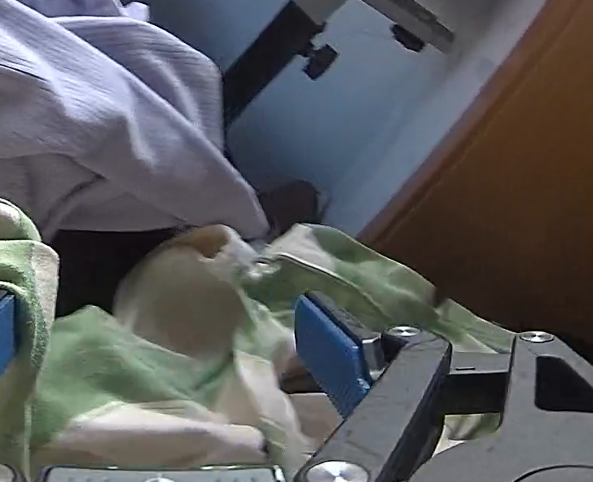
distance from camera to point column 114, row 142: 295 mm.
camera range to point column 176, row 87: 364 mm.
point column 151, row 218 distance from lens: 347 mm.
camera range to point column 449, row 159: 568 mm.
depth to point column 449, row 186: 579 mm.
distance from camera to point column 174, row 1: 1150 mm.
